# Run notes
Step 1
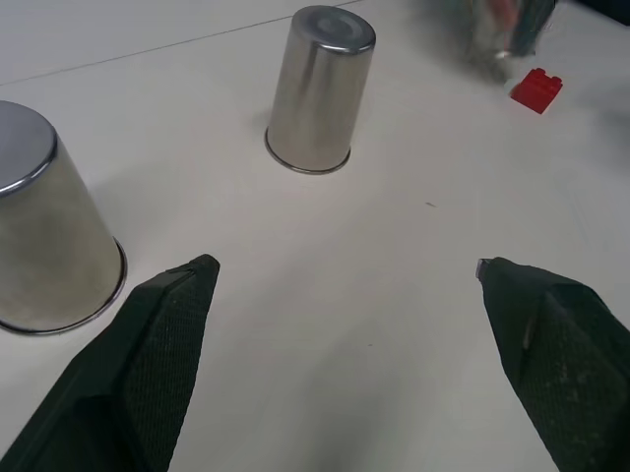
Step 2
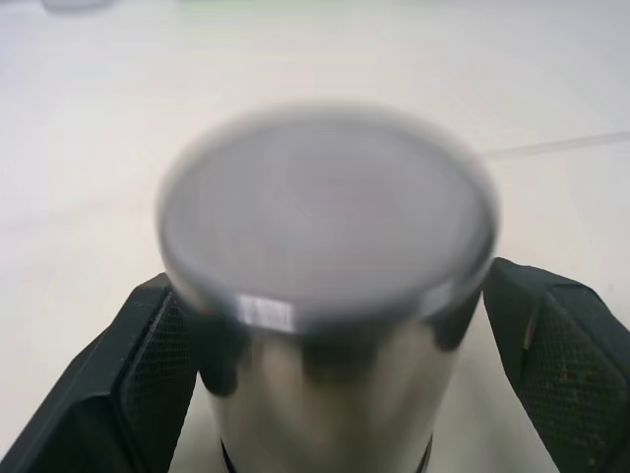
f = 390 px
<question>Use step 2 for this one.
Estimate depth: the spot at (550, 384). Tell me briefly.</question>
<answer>Looks like 6.8 cm.</answer>
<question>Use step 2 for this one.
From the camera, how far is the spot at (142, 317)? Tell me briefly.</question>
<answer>It's 6.7 cm away.</answer>
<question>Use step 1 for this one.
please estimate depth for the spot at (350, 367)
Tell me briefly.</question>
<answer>I'd estimate 17.8 cm.</answer>
